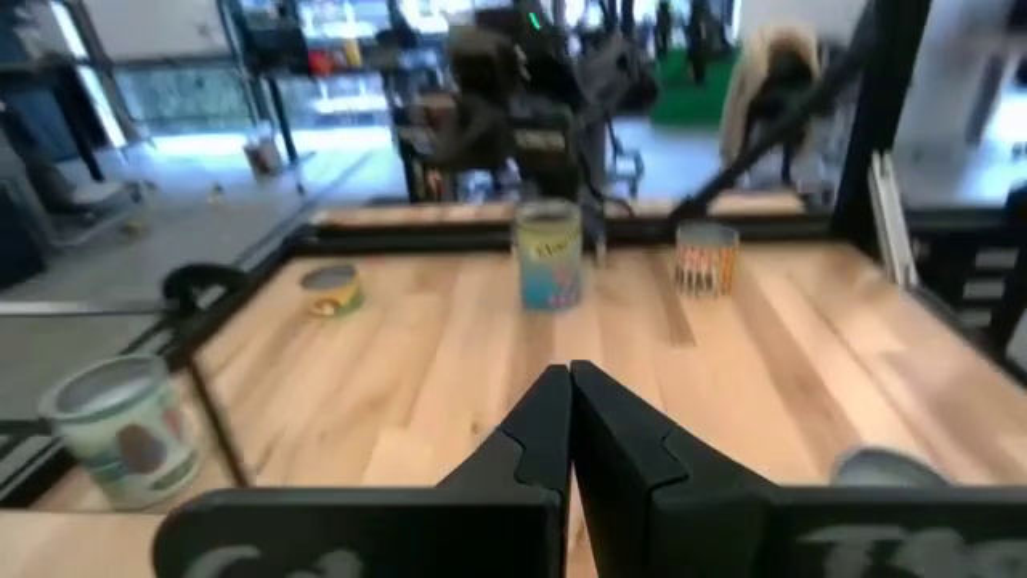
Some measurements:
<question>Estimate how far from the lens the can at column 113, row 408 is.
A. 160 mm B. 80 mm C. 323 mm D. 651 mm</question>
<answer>C</answer>
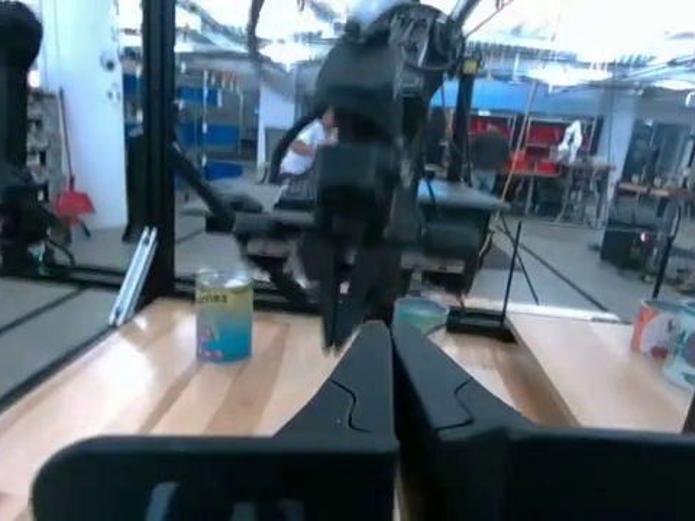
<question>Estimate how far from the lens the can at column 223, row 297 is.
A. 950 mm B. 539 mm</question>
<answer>B</answer>
